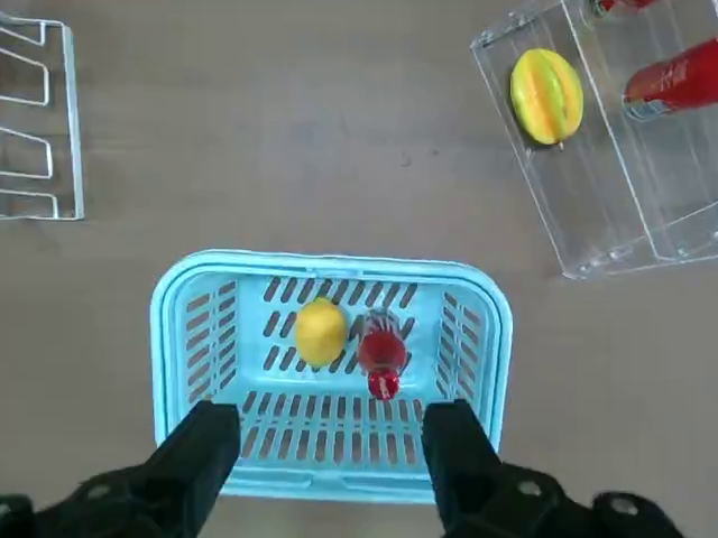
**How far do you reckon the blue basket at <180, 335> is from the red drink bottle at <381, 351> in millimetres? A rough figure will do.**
Roughly 191 millimetres

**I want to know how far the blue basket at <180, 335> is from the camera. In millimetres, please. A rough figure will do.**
Roughly 399 millimetres

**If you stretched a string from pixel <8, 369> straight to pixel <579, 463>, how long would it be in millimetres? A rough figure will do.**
Roughly 793 millimetres

